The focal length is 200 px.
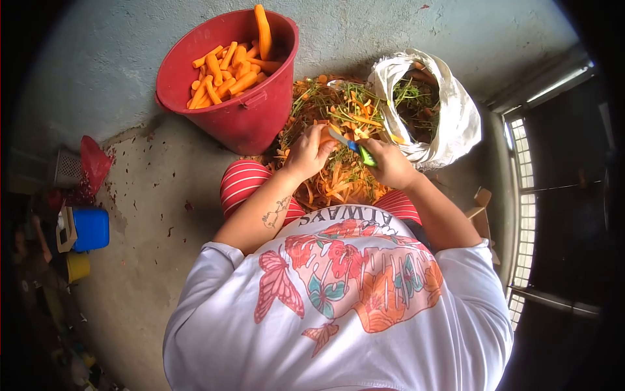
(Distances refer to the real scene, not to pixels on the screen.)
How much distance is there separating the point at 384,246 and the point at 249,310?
19.2cm

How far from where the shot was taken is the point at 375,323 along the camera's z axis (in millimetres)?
175

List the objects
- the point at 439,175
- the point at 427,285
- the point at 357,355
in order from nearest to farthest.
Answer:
the point at 357,355, the point at 427,285, the point at 439,175

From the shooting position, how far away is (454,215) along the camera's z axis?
0.31 m

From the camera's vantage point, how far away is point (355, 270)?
236 millimetres

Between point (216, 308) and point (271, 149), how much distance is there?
2.495 ft

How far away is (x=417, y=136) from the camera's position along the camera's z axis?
0.67 meters

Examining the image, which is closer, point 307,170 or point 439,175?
point 307,170

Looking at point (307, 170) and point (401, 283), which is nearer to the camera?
point (401, 283)

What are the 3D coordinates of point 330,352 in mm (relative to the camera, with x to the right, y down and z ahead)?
(16, 153, 152)

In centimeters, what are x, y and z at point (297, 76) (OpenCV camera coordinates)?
(-8.5, -63.3, 92.2)

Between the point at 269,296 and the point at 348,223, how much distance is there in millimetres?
196

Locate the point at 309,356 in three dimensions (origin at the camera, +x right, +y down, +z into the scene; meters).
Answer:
(-0.004, 0.157, 0.150)

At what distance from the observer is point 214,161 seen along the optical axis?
0.94 m

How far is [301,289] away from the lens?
0.22m

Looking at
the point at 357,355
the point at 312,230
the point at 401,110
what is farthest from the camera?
the point at 401,110

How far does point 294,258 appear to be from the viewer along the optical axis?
0.25 m

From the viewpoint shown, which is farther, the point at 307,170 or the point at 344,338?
the point at 307,170

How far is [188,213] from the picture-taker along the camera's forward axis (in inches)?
34.93

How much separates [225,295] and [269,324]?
0.07 metres

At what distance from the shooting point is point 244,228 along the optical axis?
360 millimetres

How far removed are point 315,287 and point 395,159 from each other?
27.3cm

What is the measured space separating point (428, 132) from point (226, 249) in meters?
0.73
